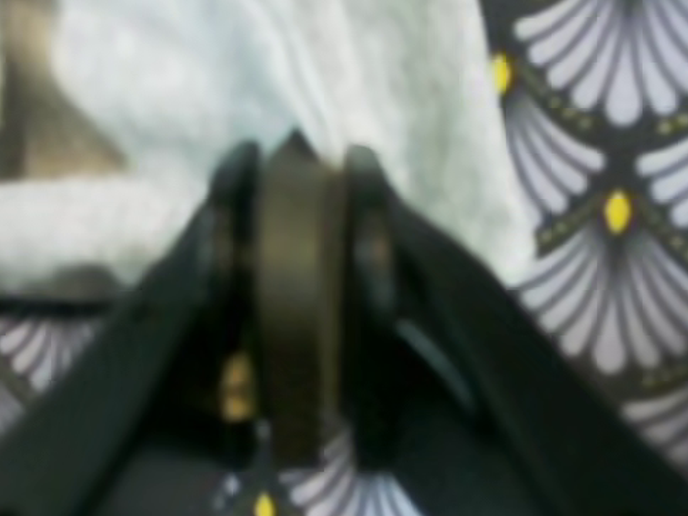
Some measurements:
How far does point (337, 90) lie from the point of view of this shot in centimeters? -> 12.5 cm
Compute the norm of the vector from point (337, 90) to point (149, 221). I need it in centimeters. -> 3.9 cm
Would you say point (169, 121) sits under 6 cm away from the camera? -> nope
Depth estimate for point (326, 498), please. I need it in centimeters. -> 13.8 cm
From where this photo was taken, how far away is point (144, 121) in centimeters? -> 13.0 cm
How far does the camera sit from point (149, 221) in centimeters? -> 13.2 cm
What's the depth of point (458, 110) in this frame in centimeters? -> 12.5 cm
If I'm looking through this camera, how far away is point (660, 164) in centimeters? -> 12.2 cm
